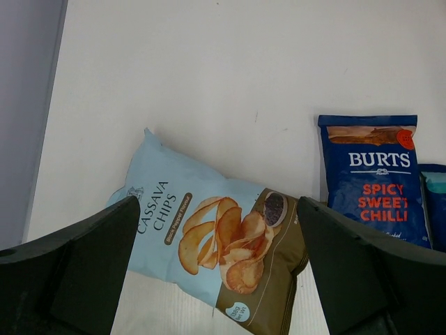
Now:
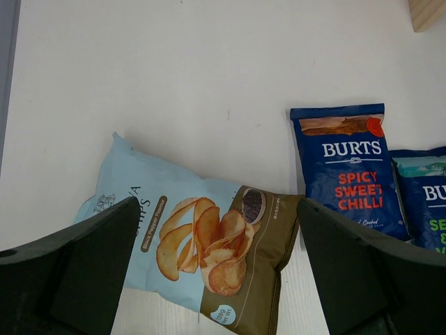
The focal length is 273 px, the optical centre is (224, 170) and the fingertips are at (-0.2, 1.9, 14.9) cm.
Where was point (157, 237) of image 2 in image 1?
[180, 232]
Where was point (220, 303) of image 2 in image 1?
[236, 300]
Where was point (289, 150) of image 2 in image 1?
[314, 156]
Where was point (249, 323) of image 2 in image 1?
[262, 322]
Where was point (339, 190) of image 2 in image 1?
[363, 201]
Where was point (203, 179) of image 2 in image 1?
[228, 180]
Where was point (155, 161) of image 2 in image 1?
[182, 159]
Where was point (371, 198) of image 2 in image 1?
[395, 211]
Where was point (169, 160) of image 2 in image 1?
[196, 158]
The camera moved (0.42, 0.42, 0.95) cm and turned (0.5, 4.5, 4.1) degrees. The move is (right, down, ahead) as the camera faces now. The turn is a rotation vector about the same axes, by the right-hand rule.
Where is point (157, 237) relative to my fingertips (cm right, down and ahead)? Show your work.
Match in image 1: (180, 232)
Lens distortion: small
Corrected for the turn = (180, 232) rotated by (-0.5, -4.5, -4.1) degrees = (162, 239)
Shift in x = 162 - 157 = 5 px, too small to triangulate
Depth: about 28.6 cm
Right of the camera = (x - centre x) * depth / focal length = (157 - 224) * 28.6 / 273 = -7.0 cm
Down from the camera = (y - centre y) * depth / focal length = (237 - 170) * 28.6 / 273 = 7.0 cm
Offset = (right, down, depth) - fingertips = (-7.0, 7.0, 28.6) - (-0.2, 1.9, 14.9) = (-6.8, 5.1, 13.7) cm
Between the fingers? no
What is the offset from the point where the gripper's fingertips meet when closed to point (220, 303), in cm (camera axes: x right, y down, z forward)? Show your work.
Match in image 1: (236, 300)
Lens distortion: small
Corrected for the turn = (236, 300) rotated by (-0.5, -4.5, -4.1) degrees = (224, 302)
Shift in x = 224 - 220 = 4 px, too small to triangulate
Depth: about 28.4 cm
Right of the camera: about -0.4 cm
Down from the camera: about 14.0 cm
Offset = (right, down, depth) - fingertips = (-0.4, 14.0, 28.4) - (-0.2, 1.9, 14.9) = (-0.2, 12.1, 13.5) cm
Between the fingers? no
